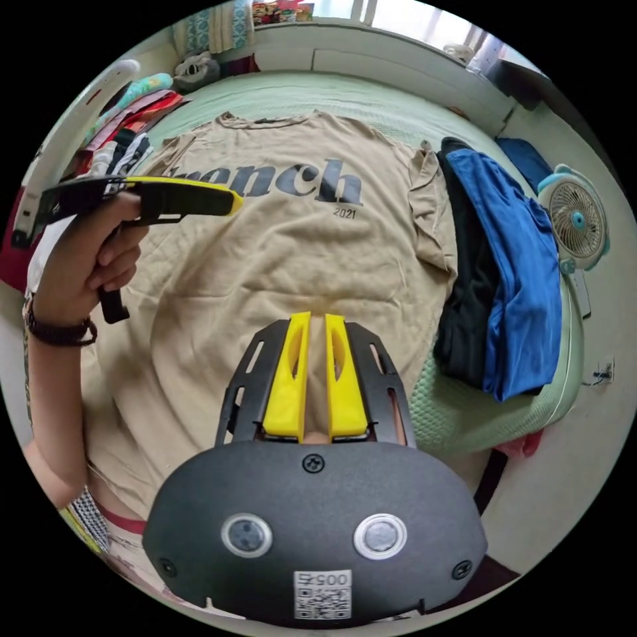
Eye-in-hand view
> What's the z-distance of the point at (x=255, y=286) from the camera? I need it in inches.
About 6.5 in.
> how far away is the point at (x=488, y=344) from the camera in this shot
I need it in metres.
About 0.129 m.
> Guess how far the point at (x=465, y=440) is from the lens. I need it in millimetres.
About 168 mm.
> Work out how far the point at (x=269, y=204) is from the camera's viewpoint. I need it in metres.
About 0.189 m.
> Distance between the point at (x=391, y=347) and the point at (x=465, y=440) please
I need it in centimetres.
About 17.7 cm.
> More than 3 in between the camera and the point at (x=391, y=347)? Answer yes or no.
Yes.
